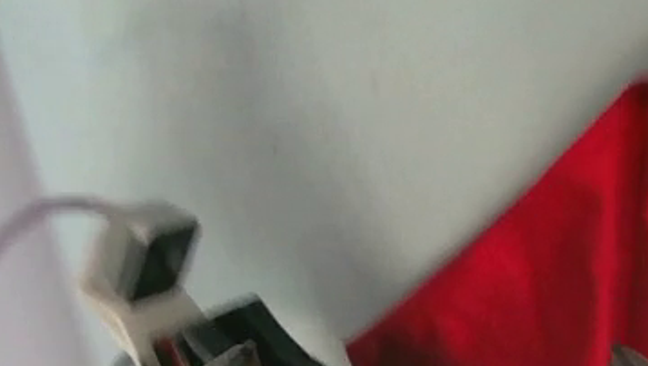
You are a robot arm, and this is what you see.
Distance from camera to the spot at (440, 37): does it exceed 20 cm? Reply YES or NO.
YES
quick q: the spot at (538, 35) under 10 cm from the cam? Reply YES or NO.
NO
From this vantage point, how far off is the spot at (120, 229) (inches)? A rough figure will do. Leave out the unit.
15
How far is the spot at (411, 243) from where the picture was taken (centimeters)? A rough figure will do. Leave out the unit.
35
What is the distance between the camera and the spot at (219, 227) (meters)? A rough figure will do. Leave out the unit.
0.52
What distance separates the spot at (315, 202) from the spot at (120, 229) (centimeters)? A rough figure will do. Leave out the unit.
10
